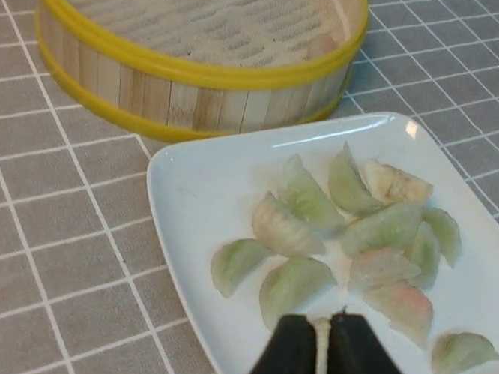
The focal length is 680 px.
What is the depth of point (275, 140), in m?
0.504
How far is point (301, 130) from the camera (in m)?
0.514
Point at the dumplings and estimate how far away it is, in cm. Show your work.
Position in the image: (302, 285)
Endpoints: (260, 307), (324, 264)
Size in the image = √((324 - 260)² + (307 - 264)²) = 77 px
Physical size ≈ 4.8 cm
Depth = focal length · physical size / size in the image = 680 · 4.8 / 77 = 42.4 cm
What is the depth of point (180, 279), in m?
0.396
